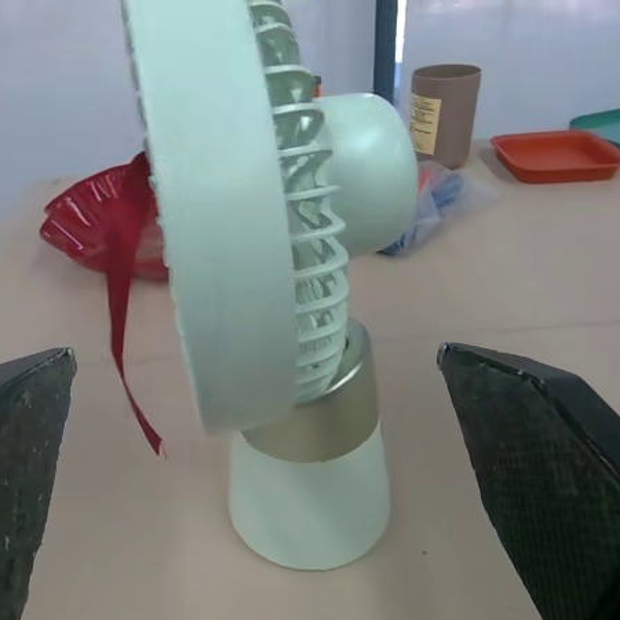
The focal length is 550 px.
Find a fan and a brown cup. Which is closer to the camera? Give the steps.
Fan: at (280, 182), depth ≈ 11.0 cm
Brown cup: at (445, 88), depth ≈ 57.5 cm
Depths: 11.0 < 57.5
Closer: fan
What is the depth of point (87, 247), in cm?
49.6
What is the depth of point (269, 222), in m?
0.110
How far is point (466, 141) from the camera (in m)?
0.615
